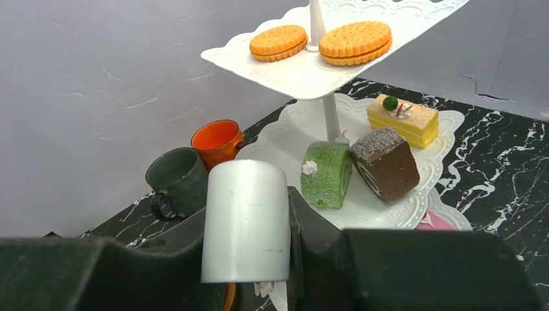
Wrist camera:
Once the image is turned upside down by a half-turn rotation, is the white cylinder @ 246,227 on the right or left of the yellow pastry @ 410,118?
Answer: right
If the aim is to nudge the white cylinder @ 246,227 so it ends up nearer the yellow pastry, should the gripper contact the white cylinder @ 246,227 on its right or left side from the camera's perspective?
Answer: left
